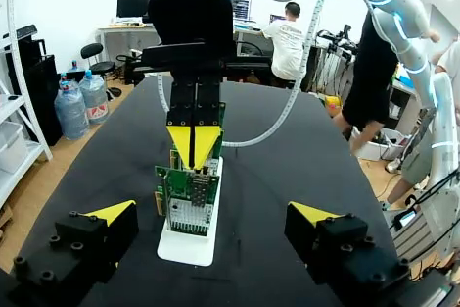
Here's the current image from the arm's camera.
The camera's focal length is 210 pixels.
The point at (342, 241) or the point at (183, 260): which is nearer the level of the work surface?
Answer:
point at (183, 260)
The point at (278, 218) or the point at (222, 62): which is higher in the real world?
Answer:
point at (222, 62)
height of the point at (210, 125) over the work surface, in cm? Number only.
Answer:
20
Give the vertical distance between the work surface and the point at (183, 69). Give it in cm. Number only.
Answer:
23
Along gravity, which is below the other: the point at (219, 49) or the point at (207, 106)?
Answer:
point at (207, 106)
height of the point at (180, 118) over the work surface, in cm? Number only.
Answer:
20
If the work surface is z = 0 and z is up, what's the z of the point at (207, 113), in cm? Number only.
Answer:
21
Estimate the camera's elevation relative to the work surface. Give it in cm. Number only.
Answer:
30
